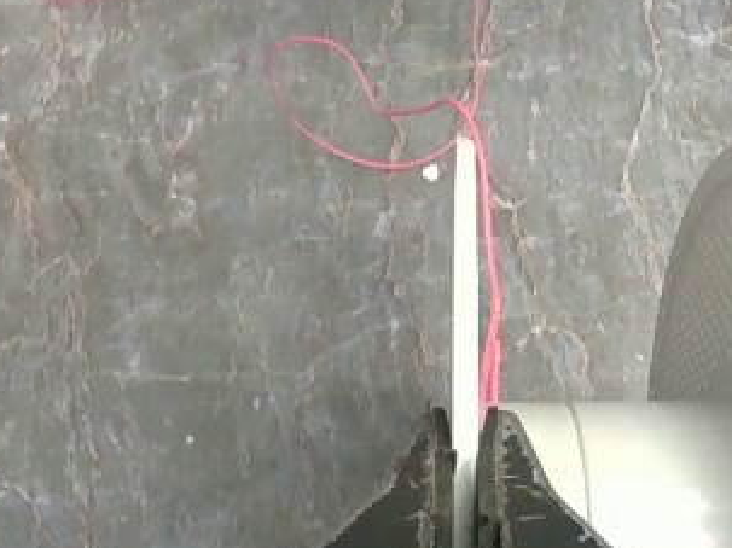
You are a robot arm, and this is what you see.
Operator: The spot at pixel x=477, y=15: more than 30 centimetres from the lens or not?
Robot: yes
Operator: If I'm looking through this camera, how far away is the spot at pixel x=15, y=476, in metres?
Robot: 0.344 metres
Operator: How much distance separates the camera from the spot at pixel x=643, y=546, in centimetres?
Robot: 15.9 centimetres
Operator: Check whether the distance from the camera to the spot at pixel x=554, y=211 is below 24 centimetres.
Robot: no
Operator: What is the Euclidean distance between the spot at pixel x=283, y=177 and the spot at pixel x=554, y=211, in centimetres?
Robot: 10.8 centimetres
